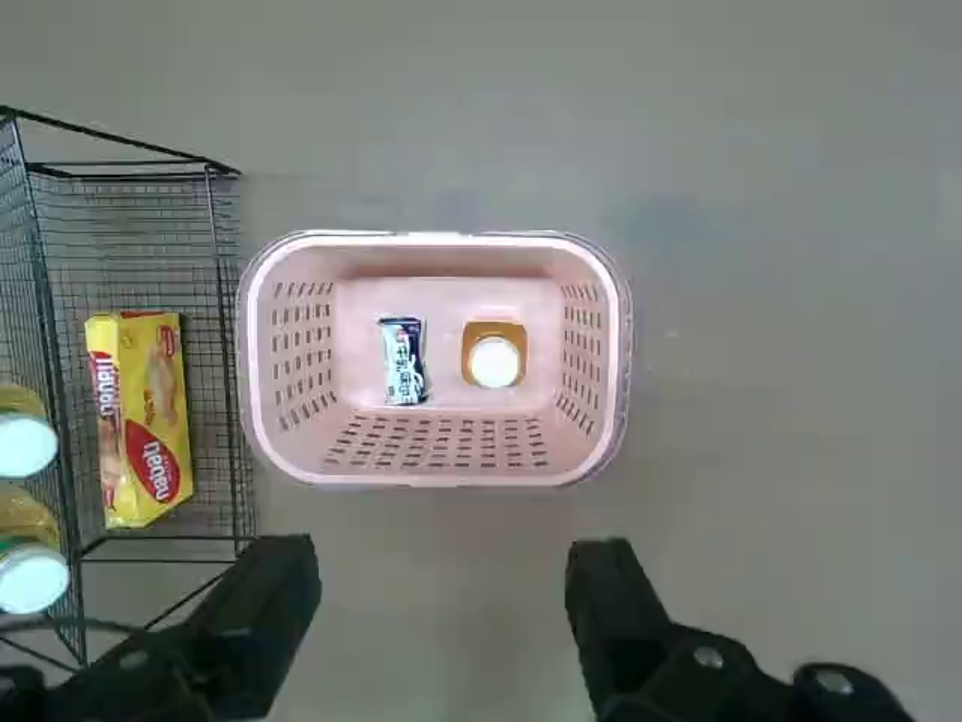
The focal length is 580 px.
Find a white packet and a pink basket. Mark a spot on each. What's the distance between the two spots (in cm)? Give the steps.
White packet: pixel (399, 363), depth ≈ 59.2 cm
Pink basket: pixel (436, 450), depth ≈ 52.6 cm
Difference in the image plane ≈ 9.0 cm
Depth difference = 59.2 - 52.6 = 6.6 cm
Total distance = sqrt(difference in the image plane^2 + depth difference^2) = sqrt(9.0^2 + 6.6^2) = 11.2 cm
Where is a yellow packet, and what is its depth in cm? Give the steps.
Pixel: (139, 415)
Edge pixels: (130, 312), (153, 522)
Size in the image = sqrt((153 - 130)^2 + (522 - 312)^2) = 211 px
Physical size ≈ 20.3 cm
Distance = focal length * physical size / size in the image = 580 * 20.3 / 211 = 55.8 cm
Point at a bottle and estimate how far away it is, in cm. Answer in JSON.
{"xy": [493, 363], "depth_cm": 44.8}
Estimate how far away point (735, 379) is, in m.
0.618
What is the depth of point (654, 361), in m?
0.615
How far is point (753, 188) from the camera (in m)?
0.589
